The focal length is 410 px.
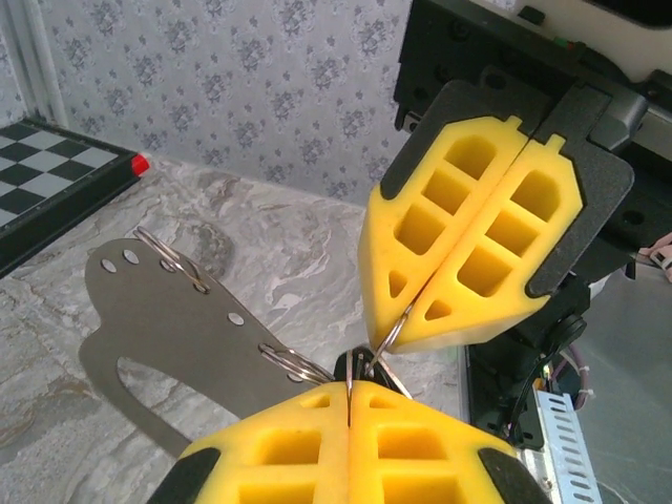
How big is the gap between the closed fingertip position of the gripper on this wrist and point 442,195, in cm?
5.8

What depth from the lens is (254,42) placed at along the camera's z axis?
0.611m

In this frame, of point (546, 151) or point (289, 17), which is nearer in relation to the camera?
point (546, 151)

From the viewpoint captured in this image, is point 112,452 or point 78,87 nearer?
point 112,452

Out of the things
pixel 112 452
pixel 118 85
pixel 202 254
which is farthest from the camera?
pixel 118 85

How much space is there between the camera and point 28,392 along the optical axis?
34.4 cm

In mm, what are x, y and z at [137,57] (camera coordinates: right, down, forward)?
(-327, -313, 653)

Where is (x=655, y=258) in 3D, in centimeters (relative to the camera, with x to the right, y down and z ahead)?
(53.6, 1.0, 69.3)

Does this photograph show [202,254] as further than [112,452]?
Yes

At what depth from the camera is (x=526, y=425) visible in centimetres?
40.5

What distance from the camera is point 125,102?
2.308 feet

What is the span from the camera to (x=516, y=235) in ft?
0.339

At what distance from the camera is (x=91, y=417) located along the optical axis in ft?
1.111

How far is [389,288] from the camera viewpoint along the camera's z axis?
10.2cm

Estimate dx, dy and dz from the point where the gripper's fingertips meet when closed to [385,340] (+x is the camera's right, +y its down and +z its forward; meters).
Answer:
(0.010, -0.014, 0.007)

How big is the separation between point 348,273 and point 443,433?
1.529 ft

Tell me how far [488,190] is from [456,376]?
15.01 inches

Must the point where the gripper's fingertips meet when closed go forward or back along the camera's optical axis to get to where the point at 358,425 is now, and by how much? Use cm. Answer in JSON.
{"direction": "back", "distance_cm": 2.3}

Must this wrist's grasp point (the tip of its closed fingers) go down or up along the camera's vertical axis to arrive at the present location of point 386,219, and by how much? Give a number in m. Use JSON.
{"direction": "up", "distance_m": 0.043}

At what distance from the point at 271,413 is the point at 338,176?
0.664 m

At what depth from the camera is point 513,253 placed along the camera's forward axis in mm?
106

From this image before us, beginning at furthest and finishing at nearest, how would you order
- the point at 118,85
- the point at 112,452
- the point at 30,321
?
the point at 118,85, the point at 30,321, the point at 112,452

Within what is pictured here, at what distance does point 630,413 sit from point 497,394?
16.2 cm

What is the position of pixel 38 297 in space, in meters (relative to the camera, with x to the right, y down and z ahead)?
(-0.309, 0.046, 0.415)

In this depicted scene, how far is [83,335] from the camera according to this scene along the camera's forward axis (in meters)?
0.393

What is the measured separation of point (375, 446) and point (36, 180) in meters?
0.577

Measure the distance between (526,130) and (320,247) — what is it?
46.5cm
